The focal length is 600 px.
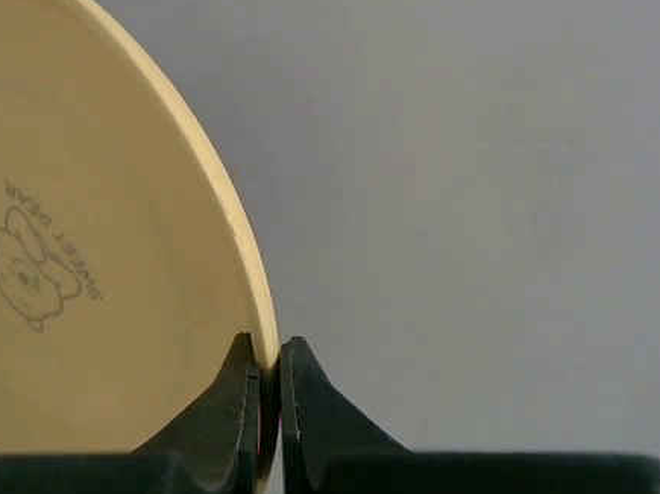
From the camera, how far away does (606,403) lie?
38.4cm

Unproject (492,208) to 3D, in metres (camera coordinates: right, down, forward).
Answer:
(0.098, -0.023, 0.371)

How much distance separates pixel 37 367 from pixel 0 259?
0.037 m

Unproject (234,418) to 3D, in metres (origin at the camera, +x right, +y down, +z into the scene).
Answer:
(-0.014, 0.026, 0.088)

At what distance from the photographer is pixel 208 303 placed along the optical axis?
0.153 metres

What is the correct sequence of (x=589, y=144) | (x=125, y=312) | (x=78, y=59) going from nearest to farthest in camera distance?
(x=78, y=59)
(x=125, y=312)
(x=589, y=144)

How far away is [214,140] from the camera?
0.400 m

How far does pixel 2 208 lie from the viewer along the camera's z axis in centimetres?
17.0

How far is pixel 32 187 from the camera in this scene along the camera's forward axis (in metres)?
0.164

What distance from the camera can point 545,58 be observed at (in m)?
0.341

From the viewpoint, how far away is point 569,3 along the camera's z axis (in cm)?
33.1

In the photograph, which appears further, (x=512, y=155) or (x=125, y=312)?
(x=512, y=155)

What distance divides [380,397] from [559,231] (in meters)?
0.165

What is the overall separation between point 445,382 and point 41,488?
399 millimetres

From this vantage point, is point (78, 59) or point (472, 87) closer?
point (78, 59)

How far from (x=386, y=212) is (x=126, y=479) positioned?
360 mm

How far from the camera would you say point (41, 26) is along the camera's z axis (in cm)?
14.1

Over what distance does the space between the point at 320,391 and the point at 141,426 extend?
9.9 cm

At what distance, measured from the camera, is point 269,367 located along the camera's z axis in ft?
0.395

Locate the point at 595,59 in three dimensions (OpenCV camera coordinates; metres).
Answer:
(0.143, -0.102, 0.336)

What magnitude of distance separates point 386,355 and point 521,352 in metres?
0.087

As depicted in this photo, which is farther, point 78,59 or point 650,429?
point 650,429

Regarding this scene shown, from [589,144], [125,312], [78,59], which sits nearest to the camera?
[78,59]
